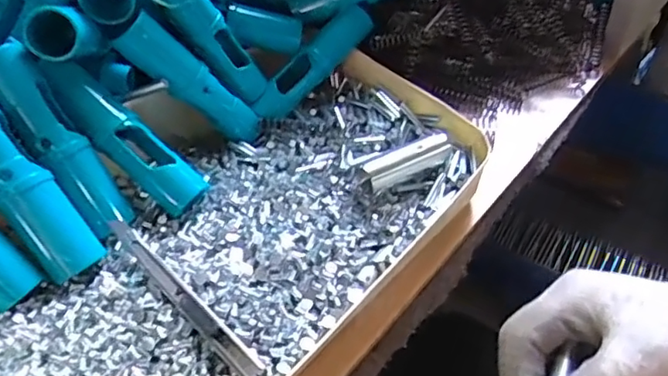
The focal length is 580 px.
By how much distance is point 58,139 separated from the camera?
35.6cm

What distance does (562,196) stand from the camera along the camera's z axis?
0.79 metres

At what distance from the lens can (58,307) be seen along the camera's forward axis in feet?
1.10

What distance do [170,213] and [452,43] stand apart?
0.27 m

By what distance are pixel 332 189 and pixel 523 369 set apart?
0.17 meters

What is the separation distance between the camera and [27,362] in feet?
1.02

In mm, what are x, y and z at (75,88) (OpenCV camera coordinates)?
(-155, -61, 372)

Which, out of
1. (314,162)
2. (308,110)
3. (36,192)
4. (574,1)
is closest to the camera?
(36,192)

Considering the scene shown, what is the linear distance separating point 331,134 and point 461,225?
0.12 meters

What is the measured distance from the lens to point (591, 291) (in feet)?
0.94

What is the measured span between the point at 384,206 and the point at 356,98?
111mm

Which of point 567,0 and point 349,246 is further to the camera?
point 567,0

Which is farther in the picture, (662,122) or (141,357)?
(662,122)

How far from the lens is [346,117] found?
44.1cm

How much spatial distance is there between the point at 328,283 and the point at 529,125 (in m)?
0.25

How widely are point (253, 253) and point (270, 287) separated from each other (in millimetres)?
27

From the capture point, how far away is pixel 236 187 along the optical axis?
39.3 cm

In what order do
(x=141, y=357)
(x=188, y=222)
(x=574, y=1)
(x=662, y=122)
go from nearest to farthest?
1. (x=141, y=357)
2. (x=188, y=222)
3. (x=574, y=1)
4. (x=662, y=122)

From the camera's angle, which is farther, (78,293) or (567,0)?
(567,0)

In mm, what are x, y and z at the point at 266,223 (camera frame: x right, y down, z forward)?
(-41, 22, 372)

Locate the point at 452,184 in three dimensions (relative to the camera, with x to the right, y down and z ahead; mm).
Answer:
(83, -2, 399)

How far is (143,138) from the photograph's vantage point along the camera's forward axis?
0.38 meters

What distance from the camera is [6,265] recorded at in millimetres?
332
